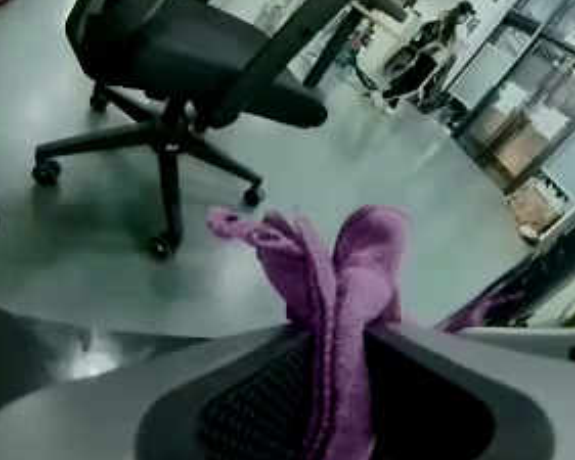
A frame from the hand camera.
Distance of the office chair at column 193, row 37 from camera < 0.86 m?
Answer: Yes.
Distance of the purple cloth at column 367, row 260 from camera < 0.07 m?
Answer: No.
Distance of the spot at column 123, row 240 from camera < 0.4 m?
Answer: No.
